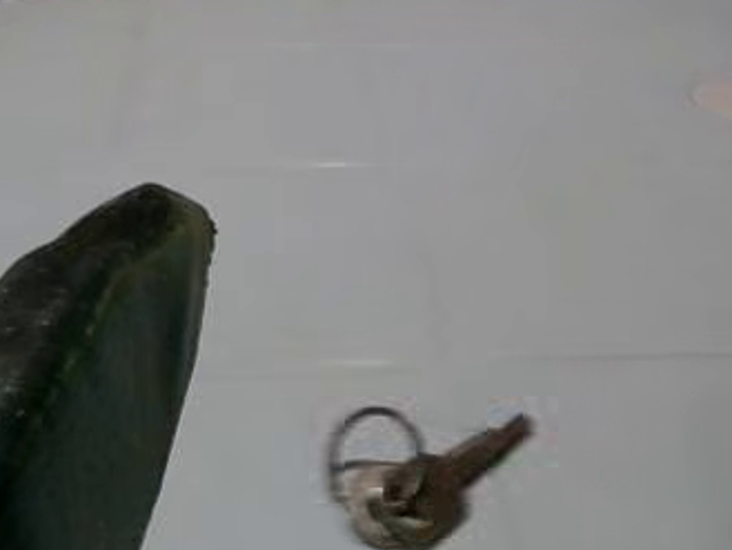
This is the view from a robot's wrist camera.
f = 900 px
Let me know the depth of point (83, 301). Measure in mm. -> about 73 millimeters
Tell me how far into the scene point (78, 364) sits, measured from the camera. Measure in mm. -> about 69 millimeters
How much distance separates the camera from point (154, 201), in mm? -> about 93 millimeters
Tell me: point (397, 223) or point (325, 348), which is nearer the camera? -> point (325, 348)
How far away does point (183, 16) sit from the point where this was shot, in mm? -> about 471 millimeters
